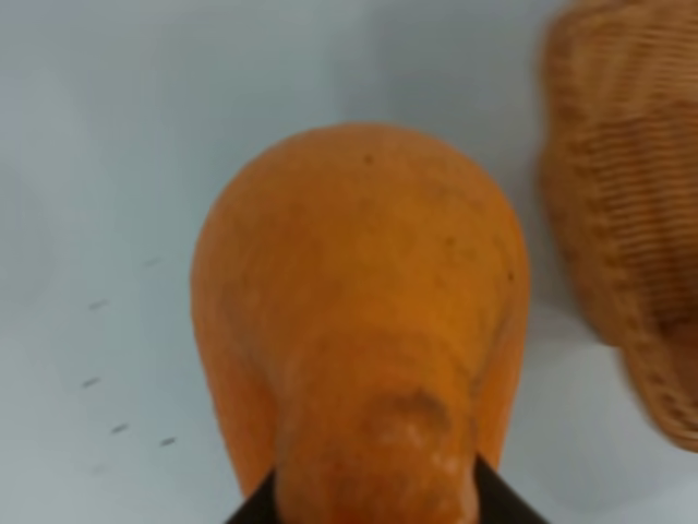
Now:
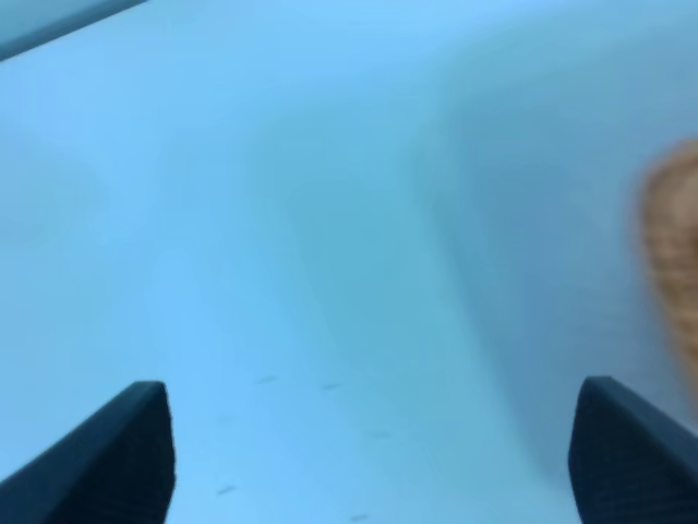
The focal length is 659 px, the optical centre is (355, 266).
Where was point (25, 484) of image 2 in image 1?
on the gripper
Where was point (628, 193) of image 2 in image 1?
[533, 88]
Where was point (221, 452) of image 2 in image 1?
[127, 317]
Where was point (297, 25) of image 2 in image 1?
out of view
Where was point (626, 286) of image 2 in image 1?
[531, 169]
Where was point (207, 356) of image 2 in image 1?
[118, 217]
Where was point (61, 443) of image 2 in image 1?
on the gripper
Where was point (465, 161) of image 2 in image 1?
[389, 47]
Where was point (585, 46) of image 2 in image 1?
out of view
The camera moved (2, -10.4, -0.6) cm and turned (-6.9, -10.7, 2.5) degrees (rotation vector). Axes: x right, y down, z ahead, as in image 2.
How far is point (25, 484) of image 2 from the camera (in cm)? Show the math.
Match in image 1: it moves with the camera, so can't triangulate
Estimated depth ~ 8.6 cm
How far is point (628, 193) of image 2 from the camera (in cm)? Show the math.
Match in image 1: (533, 88)
Lens distortion: small
With the camera's turn undone = (533, 88) rotated by (6.9, 10.7, -2.5) degrees = (674, -29)
Parallax in y = -29 - 193 = -222 px
Pixels from centre = -29 - 266 = -295 px
Depth = (focal length * move down - pixels from centre * move ahead) / parallax = (659 * (-10.4) - (-295) * (-0.6)) / (-222) = (-6853.6 - 177) / (-222) = -7030.6 / (-222) = 31.7 cm
